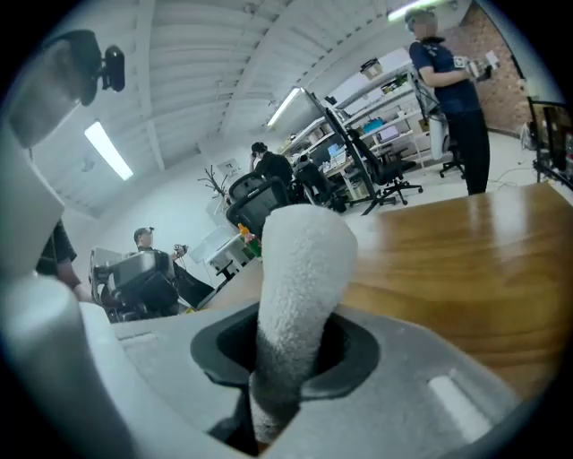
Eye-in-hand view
depth of the spot at x=320, y=179
=> 2.17 m
I need to know which is nearer the camera, the spot at x=314, y=151 or the spot at x=215, y=114.
=> The spot at x=215, y=114
Tell me which of the spot at x=374, y=266 and the spot at x=198, y=238 sits nearer to the lens.
=> The spot at x=374, y=266
distance the spot at x=330, y=204 and the spot at x=320, y=179
=> 0.59 m
